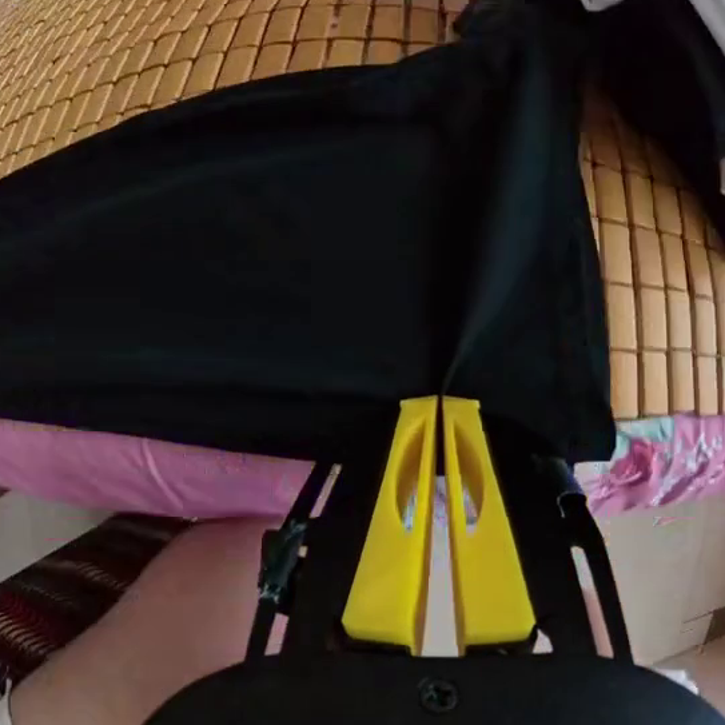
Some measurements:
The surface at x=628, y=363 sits 22.2 centimetres from the camera.
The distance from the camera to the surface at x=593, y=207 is 23.2 centimetres.
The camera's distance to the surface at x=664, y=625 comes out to 83.4 centimetres.
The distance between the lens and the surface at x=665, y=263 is 22.6 centimetres.
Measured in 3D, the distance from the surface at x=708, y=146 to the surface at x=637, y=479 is 25.7 centimetres.
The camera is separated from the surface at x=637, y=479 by 23.2 centimetres.
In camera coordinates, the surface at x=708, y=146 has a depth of 15.9 centimetres.
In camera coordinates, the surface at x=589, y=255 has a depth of 20.7 centimetres.
